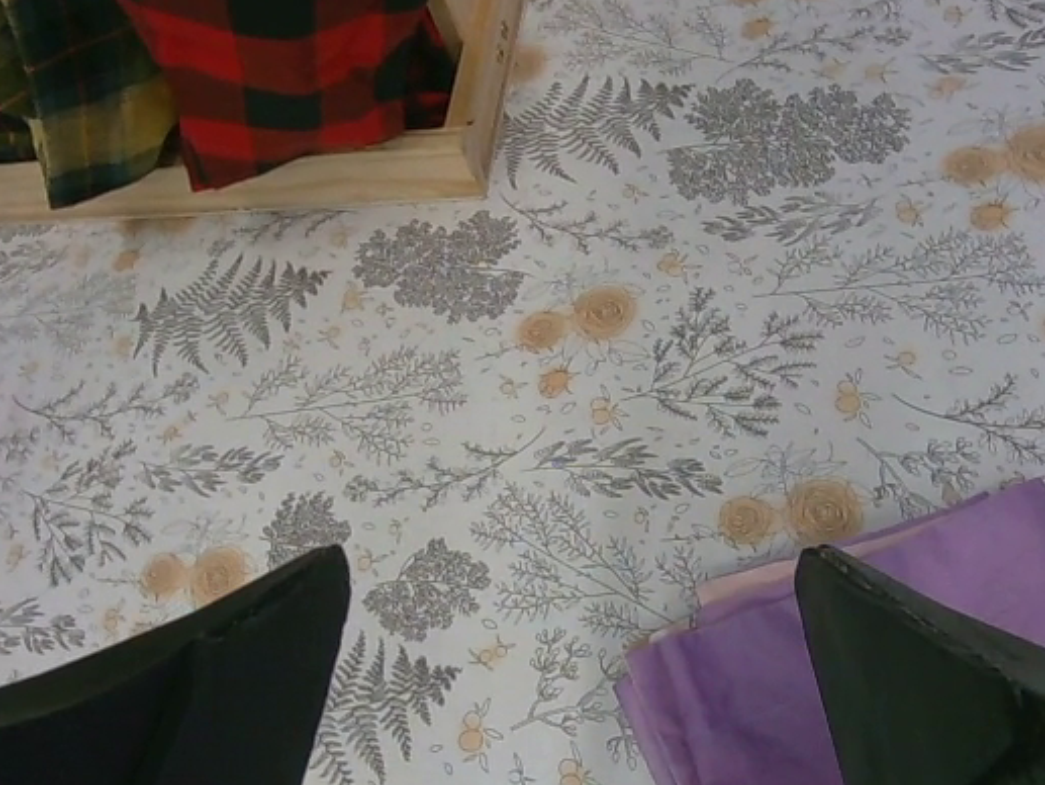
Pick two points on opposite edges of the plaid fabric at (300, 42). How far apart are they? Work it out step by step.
Real span ≈ 13.1 cm
Opposite edges: (166, 74), (426, 14)
Apparent span = sqrt((426 - 166)^2 + (74 - 14)^2) = 267 px
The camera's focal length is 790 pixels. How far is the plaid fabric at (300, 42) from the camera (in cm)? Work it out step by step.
Distance from the camera = focal length * real span / apparent span = 790 * 13.1 / 267 = 38.8 cm
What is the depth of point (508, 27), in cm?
58.7
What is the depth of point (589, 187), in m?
0.54
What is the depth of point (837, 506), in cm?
41.7
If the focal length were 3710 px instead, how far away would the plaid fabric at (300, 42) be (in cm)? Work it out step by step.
Distance from the camera = focal length * real span / apparent span = 3710 * 13.1 / 267 = 182.0 cm
